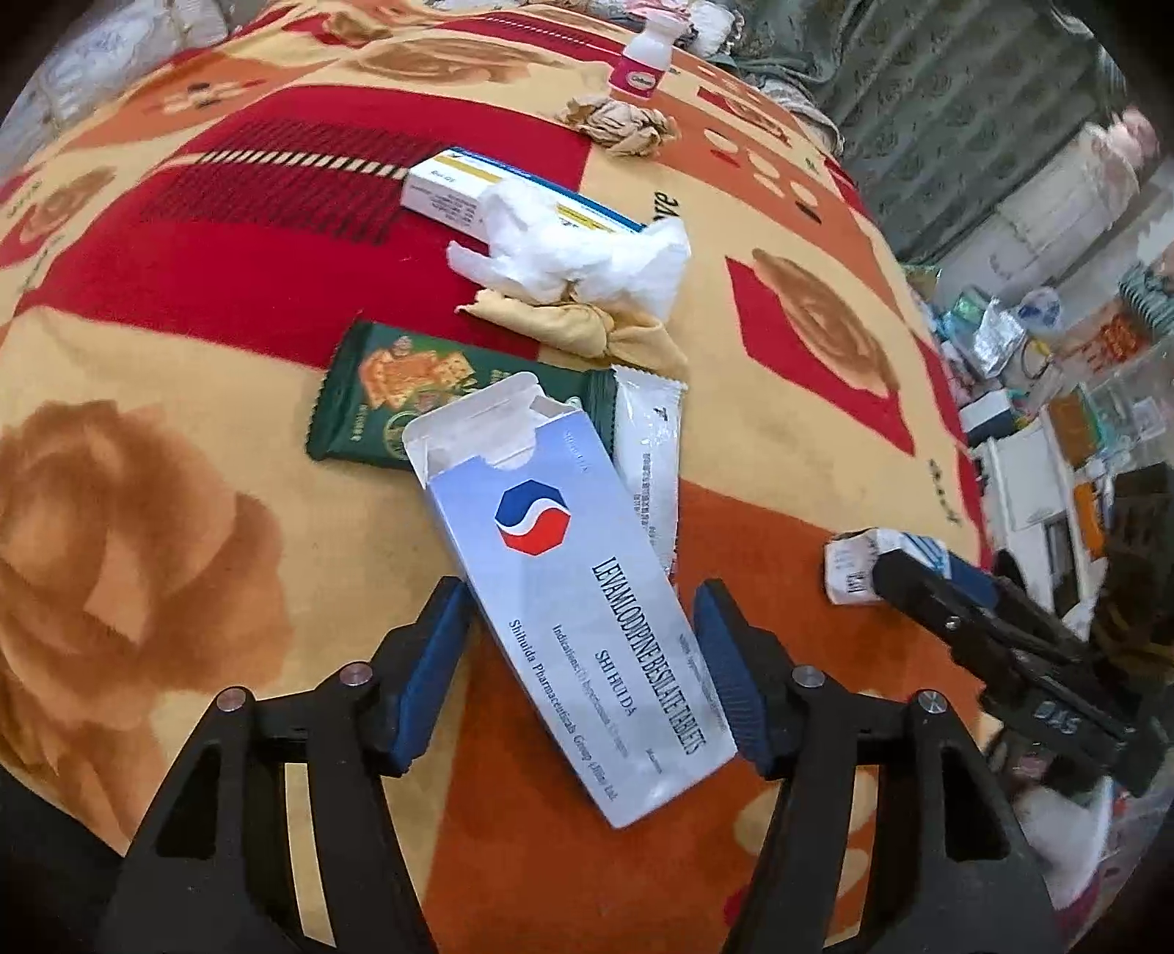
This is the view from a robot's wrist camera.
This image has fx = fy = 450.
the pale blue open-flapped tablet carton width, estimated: 1.7 in
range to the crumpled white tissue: 5.5 in
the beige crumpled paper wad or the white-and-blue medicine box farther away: The beige crumpled paper wad
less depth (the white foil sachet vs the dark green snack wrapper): The dark green snack wrapper
